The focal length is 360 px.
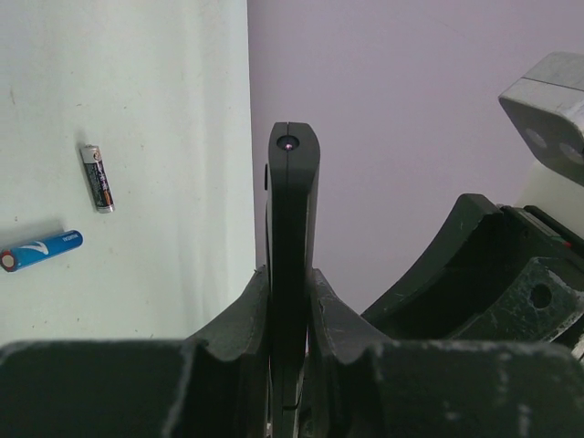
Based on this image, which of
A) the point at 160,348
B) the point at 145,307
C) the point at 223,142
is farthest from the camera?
the point at 223,142

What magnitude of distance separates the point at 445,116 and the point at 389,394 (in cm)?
72.1

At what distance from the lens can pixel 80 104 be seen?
21.7 cm

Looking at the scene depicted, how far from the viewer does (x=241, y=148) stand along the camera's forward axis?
0.58 meters

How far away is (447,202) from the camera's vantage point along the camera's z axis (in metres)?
0.69

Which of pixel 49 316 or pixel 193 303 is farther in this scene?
pixel 193 303

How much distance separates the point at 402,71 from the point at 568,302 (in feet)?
2.13

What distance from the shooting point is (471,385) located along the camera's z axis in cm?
3.5

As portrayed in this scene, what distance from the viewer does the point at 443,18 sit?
0.65m

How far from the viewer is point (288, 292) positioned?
9.8 centimetres

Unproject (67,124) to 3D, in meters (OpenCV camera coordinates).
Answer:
(-0.133, -0.057, 0.205)

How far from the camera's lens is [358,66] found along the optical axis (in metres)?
0.67

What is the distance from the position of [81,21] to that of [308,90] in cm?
51.5

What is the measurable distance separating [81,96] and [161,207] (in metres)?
0.12

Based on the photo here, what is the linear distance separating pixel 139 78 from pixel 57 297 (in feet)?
0.59

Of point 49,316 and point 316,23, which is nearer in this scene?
point 49,316

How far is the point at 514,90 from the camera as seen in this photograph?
12.8 cm

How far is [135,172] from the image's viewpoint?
10.85 inches

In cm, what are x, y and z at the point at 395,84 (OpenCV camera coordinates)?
(19.0, -25.9, 67.0)

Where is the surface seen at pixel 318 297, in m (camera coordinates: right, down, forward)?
(0.007, 0.023, 0.107)

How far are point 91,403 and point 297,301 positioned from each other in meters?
0.07

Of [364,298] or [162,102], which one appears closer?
[162,102]

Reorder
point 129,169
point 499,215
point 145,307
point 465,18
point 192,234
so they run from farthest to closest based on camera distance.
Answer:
point 465,18 > point 192,234 > point 145,307 > point 129,169 > point 499,215
